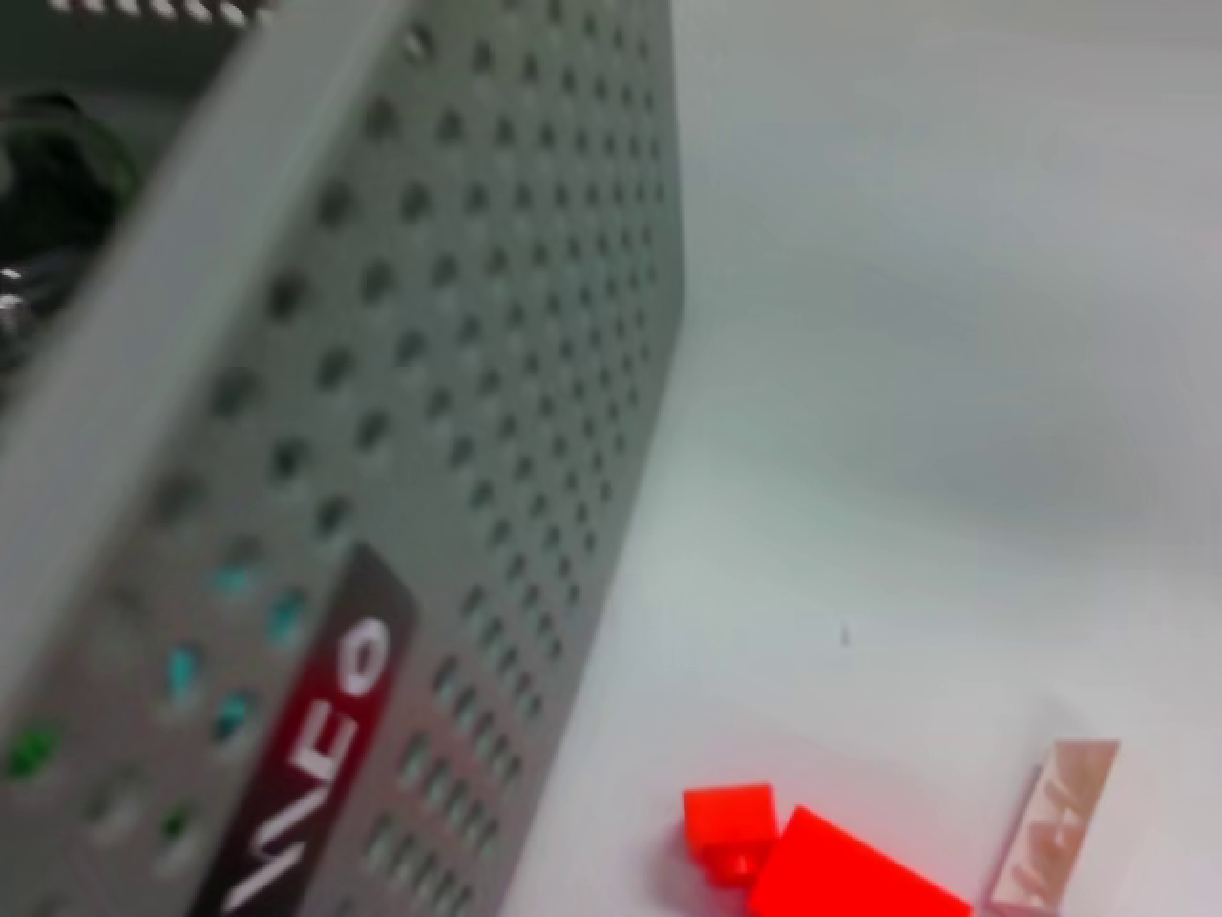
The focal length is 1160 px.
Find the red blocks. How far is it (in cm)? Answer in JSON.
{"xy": [734, 826], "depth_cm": 19.8}
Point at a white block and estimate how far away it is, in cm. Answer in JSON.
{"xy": [1054, 826], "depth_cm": 20.5}
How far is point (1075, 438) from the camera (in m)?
0.242
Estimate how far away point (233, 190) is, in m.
0.082
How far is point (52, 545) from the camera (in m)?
0.070
